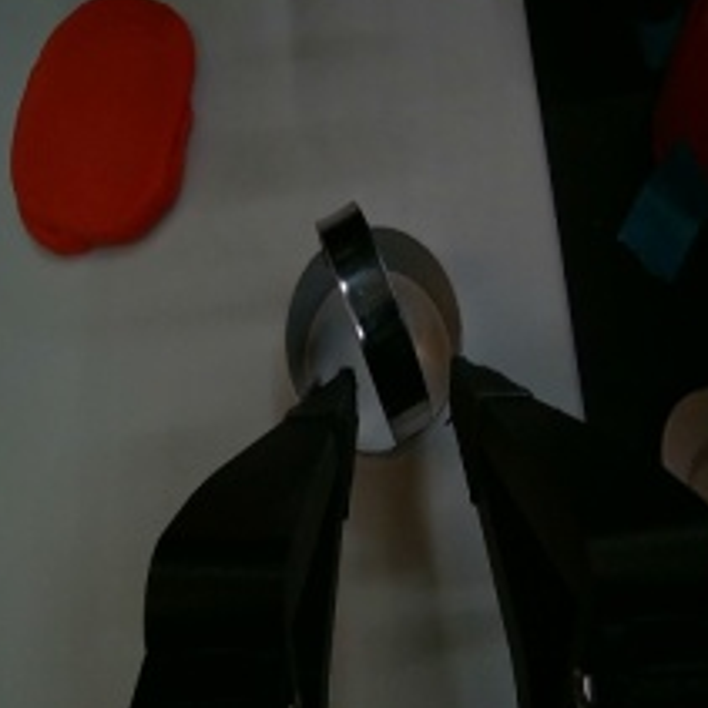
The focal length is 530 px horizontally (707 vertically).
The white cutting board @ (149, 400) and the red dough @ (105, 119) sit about 88 mm from each other.
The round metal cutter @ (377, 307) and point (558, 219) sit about 112 mm from each other.
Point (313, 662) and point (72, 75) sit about 204 mm from each other.
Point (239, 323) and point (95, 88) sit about 97 mm from each other.
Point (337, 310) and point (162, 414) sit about 73 mm from each other.
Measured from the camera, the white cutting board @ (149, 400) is 199 mm away.
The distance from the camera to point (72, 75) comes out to 216 mm.
